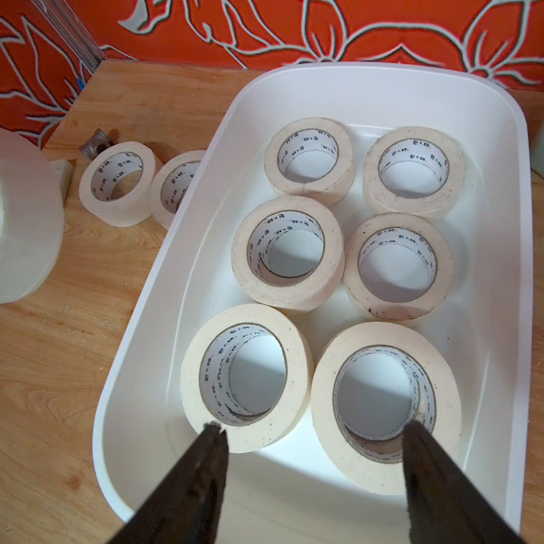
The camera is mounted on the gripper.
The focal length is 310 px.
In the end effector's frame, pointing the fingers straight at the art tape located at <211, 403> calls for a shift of 92 mm to the left and 136 mm down.
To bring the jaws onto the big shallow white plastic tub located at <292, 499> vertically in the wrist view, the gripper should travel 224 mm down.
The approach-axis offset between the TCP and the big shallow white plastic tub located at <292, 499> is 102 mm.
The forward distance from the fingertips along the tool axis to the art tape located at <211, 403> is 129 mm.
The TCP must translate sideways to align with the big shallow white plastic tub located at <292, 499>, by 20 mm to the left.
